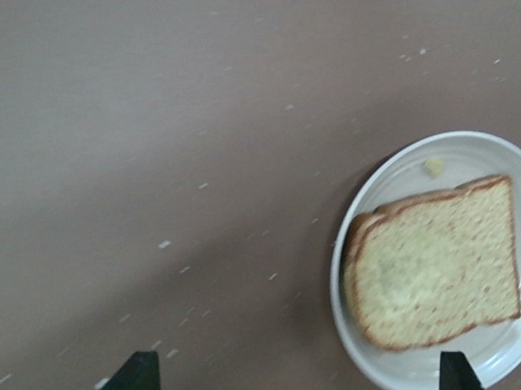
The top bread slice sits thirty-four centimetres from the camera.
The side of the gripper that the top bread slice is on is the right.
